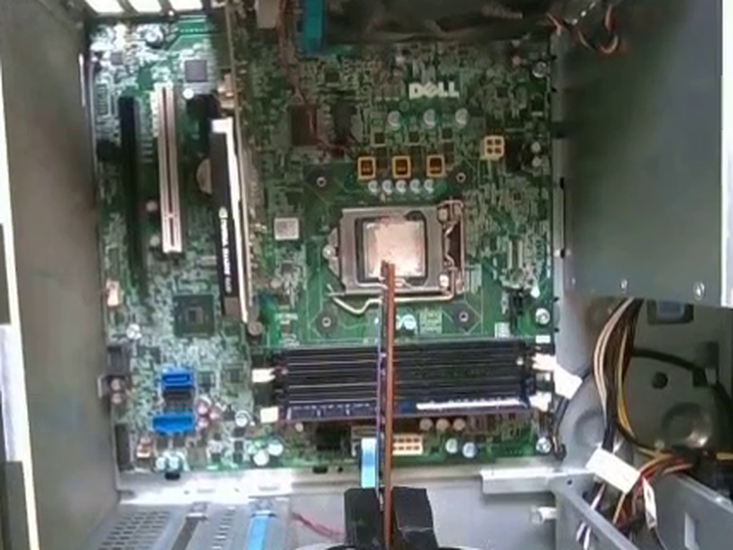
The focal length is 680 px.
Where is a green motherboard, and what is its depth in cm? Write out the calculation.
Position in the image: (401, 155)
Edge pixels: (102, 242), (550, 233)
Apparent span = sqrt((550 - 102)^2 + (242 - 233)^2) = 448 px
True span: about 24.4 cm
Distance from the camera = focal length * true span / apparent span = 680 * 24.4 / 448 = 37.0 cm
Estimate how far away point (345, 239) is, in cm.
36.3
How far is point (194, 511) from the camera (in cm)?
37.1
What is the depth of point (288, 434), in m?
0.376
